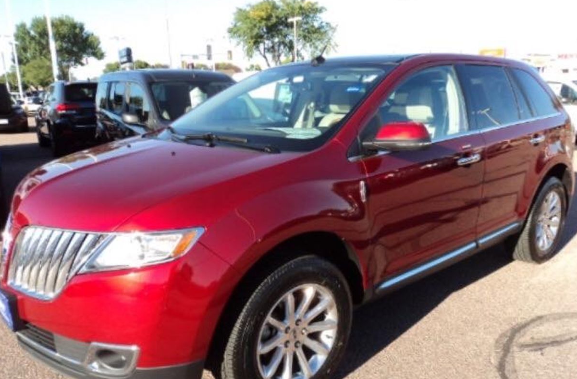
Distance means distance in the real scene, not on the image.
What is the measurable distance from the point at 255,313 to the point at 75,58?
76779 mm

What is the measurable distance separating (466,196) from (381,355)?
1180mm

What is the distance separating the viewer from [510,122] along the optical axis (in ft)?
13.4

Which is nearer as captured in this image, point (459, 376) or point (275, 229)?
point (275, 229)

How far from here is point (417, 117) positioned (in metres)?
3.45

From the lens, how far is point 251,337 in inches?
93.7

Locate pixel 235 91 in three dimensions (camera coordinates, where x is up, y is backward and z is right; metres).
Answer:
(0.74, -4.02, -0.40)

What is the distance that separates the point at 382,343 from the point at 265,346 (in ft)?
3.56

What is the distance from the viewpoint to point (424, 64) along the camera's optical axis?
3.50m

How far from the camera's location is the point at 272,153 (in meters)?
2.76

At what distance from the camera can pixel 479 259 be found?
15.9ft

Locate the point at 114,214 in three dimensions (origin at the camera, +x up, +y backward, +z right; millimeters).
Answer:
(-104, -2216, -722)

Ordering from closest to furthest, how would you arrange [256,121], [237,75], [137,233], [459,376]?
[137,233] → [459,376] → [256,121] → [237,75]

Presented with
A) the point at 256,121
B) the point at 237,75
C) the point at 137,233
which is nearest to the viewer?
the point at 137,233

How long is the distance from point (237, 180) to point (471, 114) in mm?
2038

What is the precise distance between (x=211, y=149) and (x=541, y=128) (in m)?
2.88

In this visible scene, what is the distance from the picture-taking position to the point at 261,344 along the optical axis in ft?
8.15

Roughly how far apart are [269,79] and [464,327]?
2.20 metres

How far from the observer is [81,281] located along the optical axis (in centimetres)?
216

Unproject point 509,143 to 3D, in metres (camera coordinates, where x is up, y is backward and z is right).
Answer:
(0.34, -3.94, 1.63)

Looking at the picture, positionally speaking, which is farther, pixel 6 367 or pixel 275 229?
pixel 6 367

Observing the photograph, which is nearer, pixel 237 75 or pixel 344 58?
pixel 344 58

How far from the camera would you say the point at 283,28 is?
50.0 m
